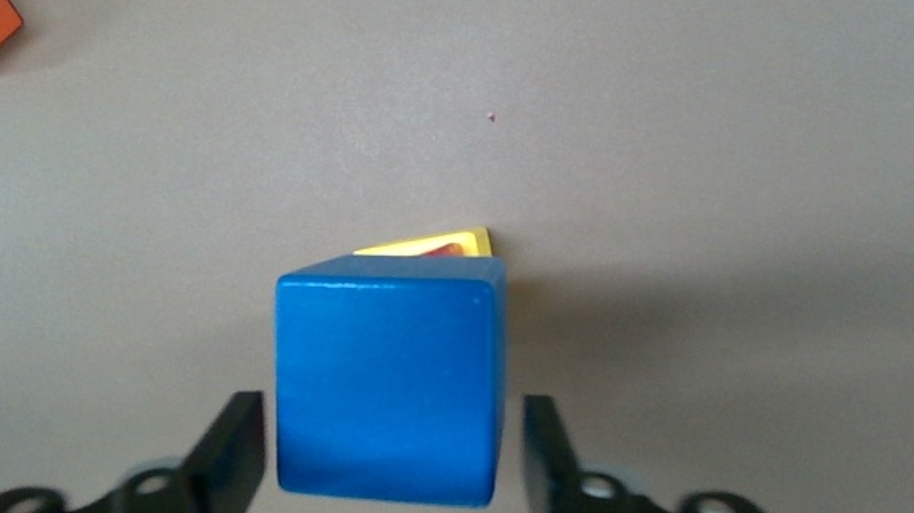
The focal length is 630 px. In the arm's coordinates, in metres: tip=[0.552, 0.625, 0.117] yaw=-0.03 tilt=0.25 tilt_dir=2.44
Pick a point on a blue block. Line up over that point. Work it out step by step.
Blue block: at (388, 341)
Where the gripper would land: (399, 425)
Offset right in the image ≈ 0.007 m
Offset up in the image ≈ 0.028 m
Image right, in the arm's axes = (cos(yaw), sin(yaw)) = (cos(-0.03), sin(-0.03)) = (1.000, -0.030)
Image up, in the arm's axes = (-sin(yaw), cos(yaw)) = (0.030, 1.000)
Move = offset right × image right + offset up × image up = 0.007 × (1.000, -0.030) + 0.028 × (0.030, 1.000) = (0.008, 0.028) m
New position = tip + move = (0.552, 0.625) + (0.008, 0.028) = (0.560, 0.653) m
Distance to move = √(0.008² + 0.028²) = 0.029 m
Lined up before the move (within 0.02 m)? 0.029 ≥ 0.02, so no
